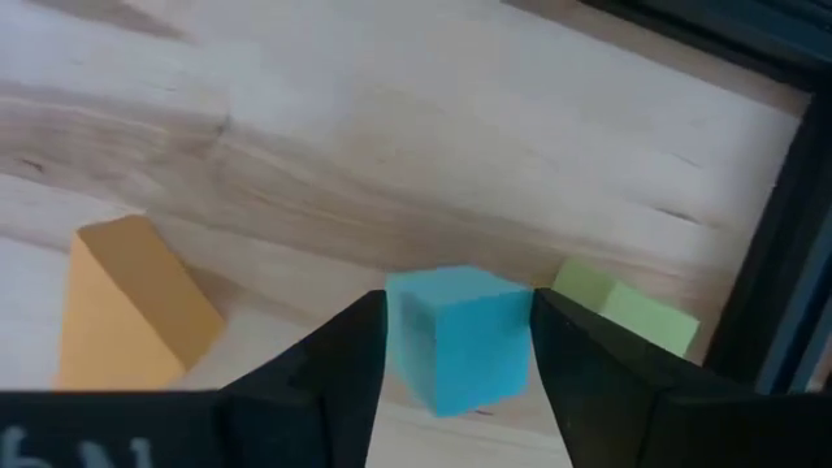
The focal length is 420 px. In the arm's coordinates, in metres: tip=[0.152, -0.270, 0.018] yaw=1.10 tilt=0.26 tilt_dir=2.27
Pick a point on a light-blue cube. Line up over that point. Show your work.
Light-blue cube: pixel (458, 310)
Spot straight below the gripper: (463, 308)
Error right in the image ≈ -0.002 m
Error up in the image ≈ 0.002 m
Image right, in the arm's axes = (cos(yaw), sin(yaw)) = (cos(1.10), sin(1.10)) = (0.454, 0.891)
Image up, in the arm's axes = (-sin(yaw), cos(yaw)) = (-0.891, 0.454)
Move = error right × image right + error up × image up = -0.002 × (0.454, 0.891) + 0.002 × (-0.891, 0.454) = (-0.003, -0.001) m
Goal = tip + move = (0.152, -0.270) + (-0.003, -0.001) = (0.149, -0.271) m
Length of the move = √((-0.003)² + (-0.001)²) = 0.003 m
Lined up already (within 0.02 m)? 0.003 < 0.02, so yes
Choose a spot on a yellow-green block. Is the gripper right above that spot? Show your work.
Yellow-green block: pixel (648, 317)
Spot straight below the gripper: (463, 308)
Error right in the image ≈ 0.050 m
Error up in the image ≈ -0.004 m
Image right, in the arm's axes = (cos(yaw), sin(yaw)) = (cos(1.10), sin(1.10)) = (0.454, 0.891)
Image up, in the arm's axes = (-sin(yaw), cos(yaw)) = (-0.891, 0.454)
Move = error right × image right + error up × image up = 0.050 × (0.454, 0.891) + (-0.004) × (-0.891, 0.454) = (0.026, 0.043) m
Goal = tip + move = (0.152, -0.270) + (0.026, 0.043) = (0.178, -0.227) m
Length of the move = √(0.026² + 0.043²) = 0.050 m
Lined up (within 0.02 m)? 0.050 ≥ 0.02, so no
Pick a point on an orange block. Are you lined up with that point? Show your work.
Orange block: pixel (143, 323)
Spot straight below the gripper: (463, 308)
Error right in the image ≈ -0.077 m
Error up in the image ≈ 0.000 m
Image right, in the arm's axes = (cos(yaw), sin(yaw)) = (cos(1.10), sin(1.10)) = (0.454, 0.891)
Image up, in the arm's axes = (-sin(yaw), cos(yaw)) = (-0.891, 0.454)
Move = error right × image right + error up × image up = -0.077 × (0.454, 0.891) + 0.000 × (-0.891, 0.454) = (-0.035, -0.069) m
Goal = tip + move = (0.152, -0.270) + (-0.035, -0.069) = (0.117, -0.339) m
Length of the move = √((-0.035)² + (-0.069)²) = 0.077 m
Lined up (within 0.02 m)? 0.077 ≥ 0.02, so no
